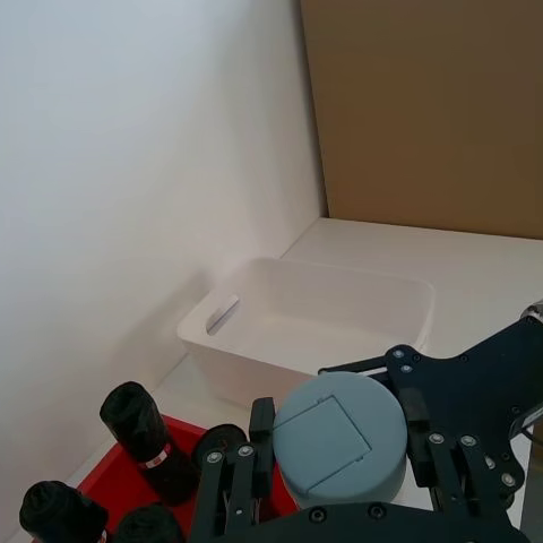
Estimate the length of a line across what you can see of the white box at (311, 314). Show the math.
Real size ≈ 29.2 cm
Endpoints: (194, 359), (405, 278)
Size in pixels = √((405 - 194)² + (359 - 278)²) = 226 px
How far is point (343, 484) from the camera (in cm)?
15.9
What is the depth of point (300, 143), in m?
0.910
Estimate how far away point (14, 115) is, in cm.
43.4
